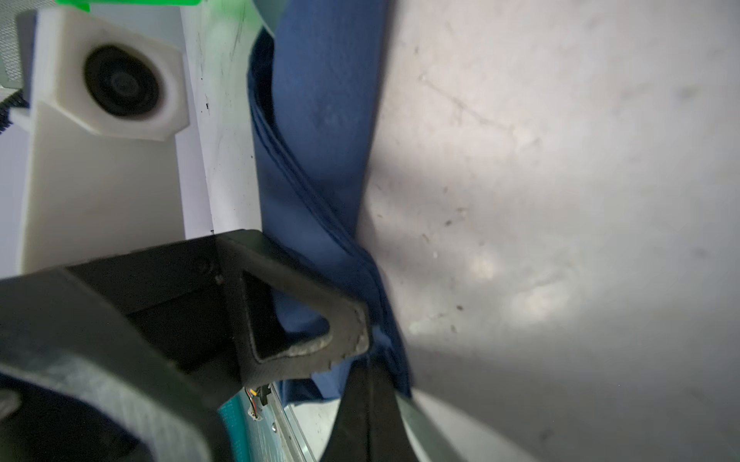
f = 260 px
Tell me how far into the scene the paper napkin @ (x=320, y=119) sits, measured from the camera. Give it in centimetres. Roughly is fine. Depth: 8 cm.
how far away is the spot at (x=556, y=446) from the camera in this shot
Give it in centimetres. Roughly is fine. Its depth is about 5 cm.
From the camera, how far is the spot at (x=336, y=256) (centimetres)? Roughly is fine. About 9 cm from the camera.
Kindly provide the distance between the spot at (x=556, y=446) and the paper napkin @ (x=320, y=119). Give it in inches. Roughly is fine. Approximately 3 in.
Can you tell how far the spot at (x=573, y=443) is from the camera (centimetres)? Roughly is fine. The camera is 5 cm from the spot at (x=573, y=443).
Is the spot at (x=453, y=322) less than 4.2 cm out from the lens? nope
